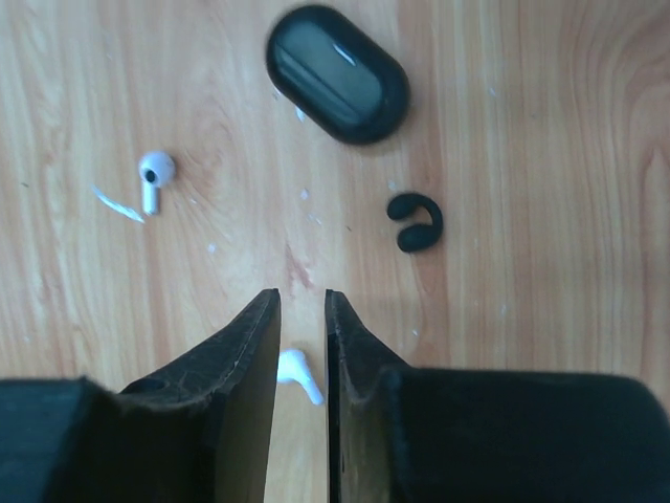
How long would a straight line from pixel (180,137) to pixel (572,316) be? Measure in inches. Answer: Close to 7.8in.
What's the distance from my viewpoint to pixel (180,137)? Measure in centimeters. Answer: Looks like 21.5cm.
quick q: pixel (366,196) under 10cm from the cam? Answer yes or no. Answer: no
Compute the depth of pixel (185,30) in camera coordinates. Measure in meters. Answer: Estimated at 0.206m.
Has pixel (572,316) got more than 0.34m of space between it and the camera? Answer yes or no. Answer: no
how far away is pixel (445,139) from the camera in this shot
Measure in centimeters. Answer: Close to 19.7cm.
